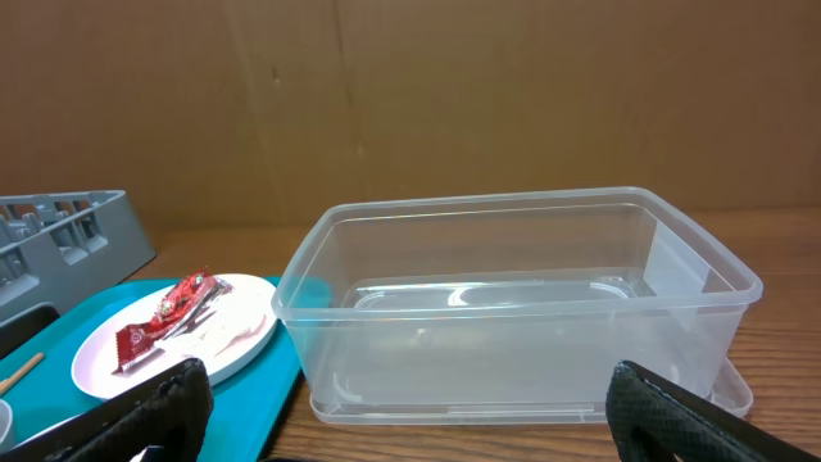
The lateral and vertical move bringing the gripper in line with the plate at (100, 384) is 27 cm to the left and 20 cm down.
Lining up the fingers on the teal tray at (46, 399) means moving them 32 cm to the left and 22 cm down.
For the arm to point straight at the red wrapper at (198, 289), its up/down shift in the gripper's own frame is 17 cm down.
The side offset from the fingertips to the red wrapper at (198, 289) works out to 23 cm to the left.
